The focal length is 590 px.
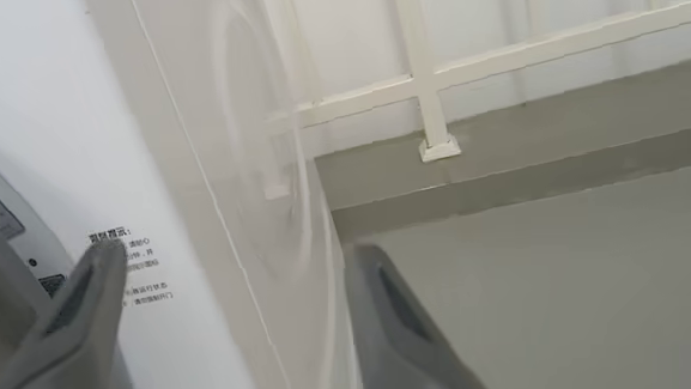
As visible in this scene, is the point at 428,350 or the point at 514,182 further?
the point at 514,182

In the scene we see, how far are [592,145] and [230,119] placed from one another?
32.64 inches

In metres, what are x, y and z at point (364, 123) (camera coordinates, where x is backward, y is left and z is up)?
(-1.182, -0.033, 0.137)

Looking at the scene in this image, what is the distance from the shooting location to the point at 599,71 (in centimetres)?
121.8

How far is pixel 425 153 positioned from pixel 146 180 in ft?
2.966

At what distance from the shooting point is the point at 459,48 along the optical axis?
3.644 feet

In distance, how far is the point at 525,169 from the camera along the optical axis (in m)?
1.061

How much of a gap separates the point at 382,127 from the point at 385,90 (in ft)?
0.453

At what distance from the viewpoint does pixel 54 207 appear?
256 millimetres

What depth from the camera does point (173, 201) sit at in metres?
0.261

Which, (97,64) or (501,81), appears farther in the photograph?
(501,81)

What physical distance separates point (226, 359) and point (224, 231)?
67 millimetres

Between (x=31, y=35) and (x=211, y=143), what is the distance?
4.81 inches

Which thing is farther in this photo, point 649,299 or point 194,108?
point 649,299

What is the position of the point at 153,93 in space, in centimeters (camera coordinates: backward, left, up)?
(-25.7, 8.7, 4.5)

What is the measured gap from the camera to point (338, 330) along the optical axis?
0.589 meters

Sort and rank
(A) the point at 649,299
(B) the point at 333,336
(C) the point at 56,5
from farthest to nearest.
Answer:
(A) the point at 649,299 → (B) the point at 333,336 → (C) the point at 56,5

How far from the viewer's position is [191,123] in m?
0.293

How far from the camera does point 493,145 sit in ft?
3.720

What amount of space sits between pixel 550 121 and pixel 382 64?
32.2 cm

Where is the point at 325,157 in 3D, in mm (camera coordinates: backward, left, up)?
(-1233, 45, 75)

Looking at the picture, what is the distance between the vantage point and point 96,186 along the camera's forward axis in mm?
251

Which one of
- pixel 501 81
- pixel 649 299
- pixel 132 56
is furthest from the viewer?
pixel 501 81
